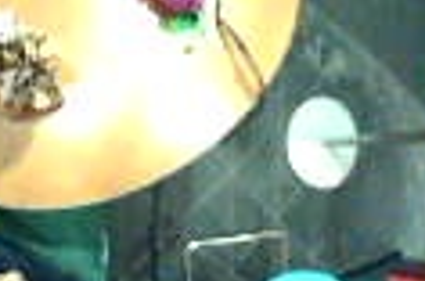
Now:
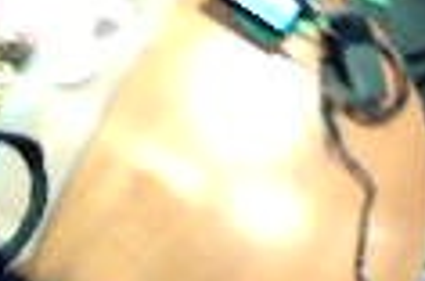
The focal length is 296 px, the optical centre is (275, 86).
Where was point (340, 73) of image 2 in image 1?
out of view
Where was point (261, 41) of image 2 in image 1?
out of view
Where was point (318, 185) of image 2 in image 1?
out of view
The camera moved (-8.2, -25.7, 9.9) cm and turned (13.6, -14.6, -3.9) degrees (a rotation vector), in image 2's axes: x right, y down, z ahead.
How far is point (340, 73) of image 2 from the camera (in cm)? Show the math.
In image 1: out of view, so can't triangulate
Estimated depth ≈ 42.8 cm
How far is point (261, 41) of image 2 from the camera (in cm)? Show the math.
In image 1: out of view, so can't triangulate
Estimated depth ≈ 41.0 cm
